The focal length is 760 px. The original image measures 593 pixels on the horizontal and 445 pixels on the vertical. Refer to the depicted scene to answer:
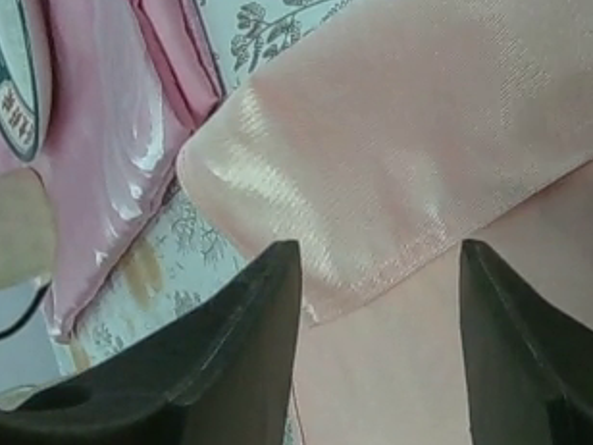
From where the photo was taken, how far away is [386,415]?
244 mm

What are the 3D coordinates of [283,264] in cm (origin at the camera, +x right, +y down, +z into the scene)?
(-0.2, 0.7, 13.0)

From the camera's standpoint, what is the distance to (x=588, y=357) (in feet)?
0.284

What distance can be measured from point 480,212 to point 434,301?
3.7 cm

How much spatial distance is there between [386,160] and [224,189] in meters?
0.072

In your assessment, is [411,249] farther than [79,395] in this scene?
Yes

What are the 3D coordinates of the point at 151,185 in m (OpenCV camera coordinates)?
(-0.060, -0.016, 0.328)

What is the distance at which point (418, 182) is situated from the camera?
0.192 metres

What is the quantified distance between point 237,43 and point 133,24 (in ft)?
0.154

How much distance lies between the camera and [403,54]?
17.8 cm

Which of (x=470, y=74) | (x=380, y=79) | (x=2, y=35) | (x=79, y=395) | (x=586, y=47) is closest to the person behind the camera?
(x=79, y=395)

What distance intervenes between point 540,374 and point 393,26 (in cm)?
11.4

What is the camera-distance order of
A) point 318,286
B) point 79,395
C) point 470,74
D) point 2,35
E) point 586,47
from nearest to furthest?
point 79,395, point 586,47, point 470,74, point 318,286, point 2,35

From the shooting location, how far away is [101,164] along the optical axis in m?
0.390

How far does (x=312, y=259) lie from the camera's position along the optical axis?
25.1 cm

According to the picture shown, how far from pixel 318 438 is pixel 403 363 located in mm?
84

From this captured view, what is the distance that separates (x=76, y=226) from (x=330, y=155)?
0.939 ft

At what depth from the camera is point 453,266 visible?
19.0 centimetres

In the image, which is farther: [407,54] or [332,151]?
[332,151]

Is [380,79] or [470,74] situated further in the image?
[380,79]

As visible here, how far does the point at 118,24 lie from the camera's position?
30.1 centimetres

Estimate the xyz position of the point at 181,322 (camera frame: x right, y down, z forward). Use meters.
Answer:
(-0.015, 0.013, 0.105)

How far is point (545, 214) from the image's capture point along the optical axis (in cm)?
15.7
